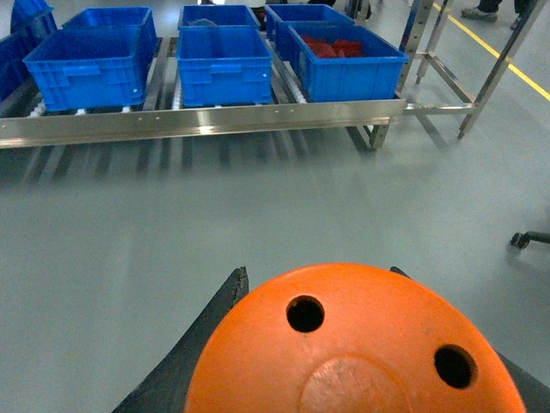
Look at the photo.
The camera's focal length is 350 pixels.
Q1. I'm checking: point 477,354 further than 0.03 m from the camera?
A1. Yes.

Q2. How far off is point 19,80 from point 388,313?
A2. Roughly 1.67 m.

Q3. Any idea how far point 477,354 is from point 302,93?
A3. Roughly 1.45 m.

